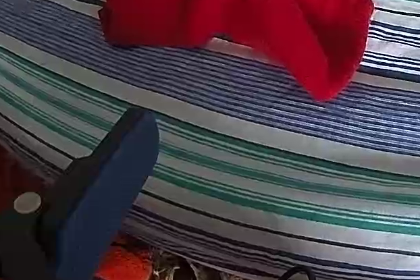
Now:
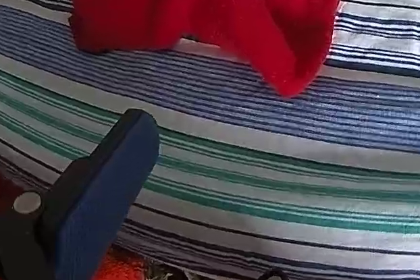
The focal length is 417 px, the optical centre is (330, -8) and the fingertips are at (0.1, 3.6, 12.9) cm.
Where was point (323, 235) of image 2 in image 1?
[350, 235]
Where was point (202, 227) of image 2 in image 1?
[231, 224]
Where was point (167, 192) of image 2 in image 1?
[199, 190]
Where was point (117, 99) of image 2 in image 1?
[148, 95]
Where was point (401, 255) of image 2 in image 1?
out of view
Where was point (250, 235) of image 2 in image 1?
[279, 234]
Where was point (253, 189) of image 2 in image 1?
[283, 189]
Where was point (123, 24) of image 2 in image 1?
[155, 20]
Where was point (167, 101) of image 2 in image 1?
[200, 99]
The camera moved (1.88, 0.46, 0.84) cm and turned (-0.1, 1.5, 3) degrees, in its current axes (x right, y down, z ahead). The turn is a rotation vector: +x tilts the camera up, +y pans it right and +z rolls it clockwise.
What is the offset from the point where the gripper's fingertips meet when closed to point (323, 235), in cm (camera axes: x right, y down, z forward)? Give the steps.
Match in image 1: (350, 235)
Lens distortion: too large to triangulate
Depth ≈ 22.2 cm
Right of the camera ≈ -0.4 cm
Down from the camera ≈ 14.7 cm
From the fingertips = (right, down, depth) - fingertips = (-0.4, 14.7, 22.2) - (0.1, 3.6, 12.9) = (-0.5, 11.1, 9.3) cm
Is that point where the fingertips would close? no
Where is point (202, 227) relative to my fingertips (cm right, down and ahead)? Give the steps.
Match in image 1: (231, 224)
Lens distortion: too large to triangulate
Depth ≈ 22.8 cm
Right of the camera ≈ -8.2 cm
Down from the camera ≈ 15.1 cm
From the fingertips = (right, down, depth) - fingertips = (-8.2, 15.1, 22.8) - (0.1, 3.6, 12.9) = (-8.3, 11.5, 9.9) cm
Is that point where the fingertips would close? no
